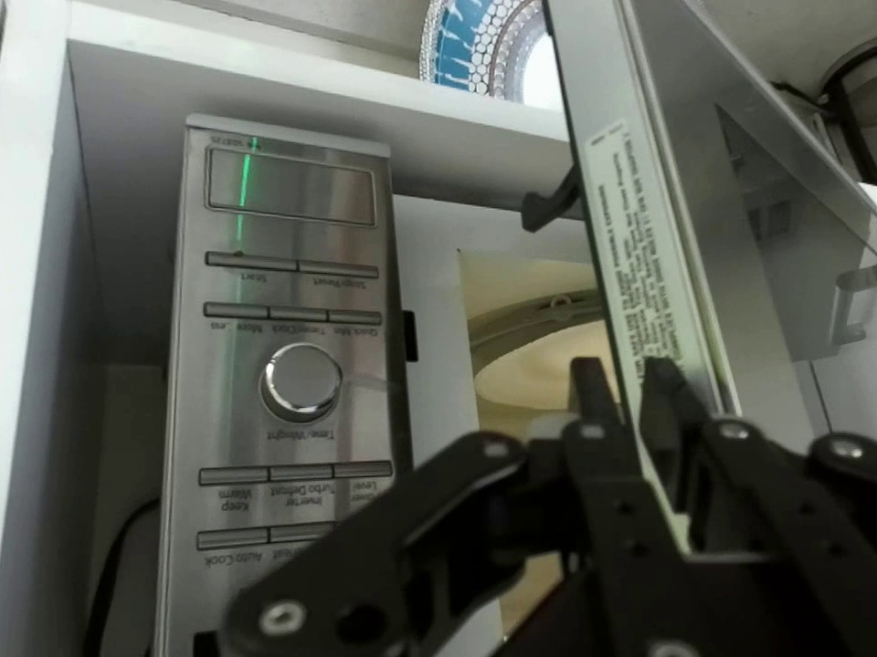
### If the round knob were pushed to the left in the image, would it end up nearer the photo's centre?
no

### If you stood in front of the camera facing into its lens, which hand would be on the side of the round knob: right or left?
right

